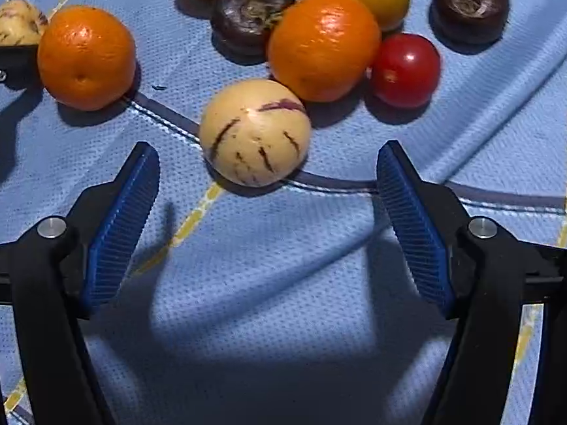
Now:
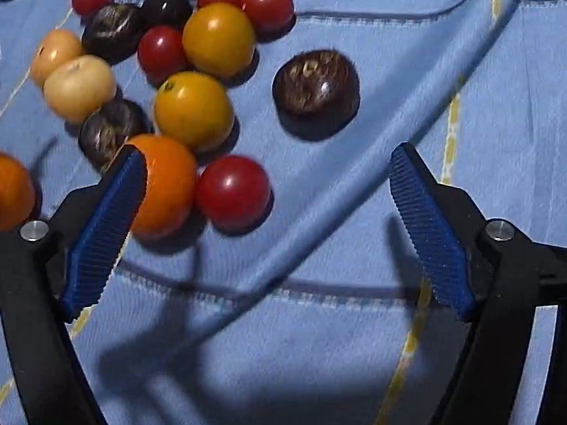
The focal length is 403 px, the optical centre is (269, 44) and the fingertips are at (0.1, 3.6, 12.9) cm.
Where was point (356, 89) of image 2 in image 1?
[506, 14]
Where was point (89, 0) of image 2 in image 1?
out of view
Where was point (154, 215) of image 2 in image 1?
[334, 72]
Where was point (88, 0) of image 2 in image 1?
out of view
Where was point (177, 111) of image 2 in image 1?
out of view
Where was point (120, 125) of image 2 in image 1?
[270, 1]
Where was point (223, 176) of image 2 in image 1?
[405, 51]
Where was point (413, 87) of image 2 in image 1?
[557, 22]
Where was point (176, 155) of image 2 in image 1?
[367, 17]
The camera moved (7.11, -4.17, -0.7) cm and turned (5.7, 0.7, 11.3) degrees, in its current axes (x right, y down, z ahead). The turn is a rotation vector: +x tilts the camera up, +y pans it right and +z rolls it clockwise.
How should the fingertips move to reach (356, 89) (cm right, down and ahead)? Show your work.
In image 1: (506, 14)
Lens distortion: too large to triangulate
Depth by eye ≈ 18.0 cm
Right of the camera = (x - centre x) · depth / focal length = (356 - 269) · 18.0 / 403 = 3.9 cm
Down from the camera = (y - centre y) · depth / focal length = (89 - 44) · 18.0 / 403 = 2.0 cm
Offset = (right, down, depth) - fingertips = (3.9, 2.0, 18.0) - (0.1, 3.6, 12.9) = (3.8, -1.6, 5.1) cm
Would closing now pinch that exact spot? no
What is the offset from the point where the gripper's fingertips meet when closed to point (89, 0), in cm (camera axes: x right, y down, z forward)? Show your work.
In image 1: out of view, so can't triangulate
Depth by eye ≈ 27.0 cm
Right of the camera ≈ -13.1 cm
Down from the camera ≈ -3.2 cm
Offset = (right, down, depth) - fingertips = (-13.1, -3.2, 27.0) - (0.1, 3.6, 12.9) = (-13.2, -6.8, 14.1) cm
Would closing now pinch that exact spot? no
